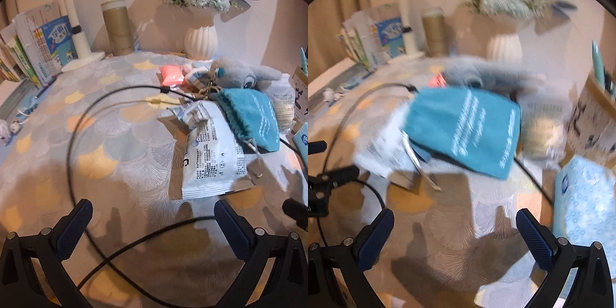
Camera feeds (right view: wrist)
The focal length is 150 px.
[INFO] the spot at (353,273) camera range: 33 millimetres
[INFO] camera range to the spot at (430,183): 154 millimetres
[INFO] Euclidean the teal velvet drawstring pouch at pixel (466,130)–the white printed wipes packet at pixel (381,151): 96 millimetres
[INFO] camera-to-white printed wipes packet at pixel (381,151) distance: 146 millimetres
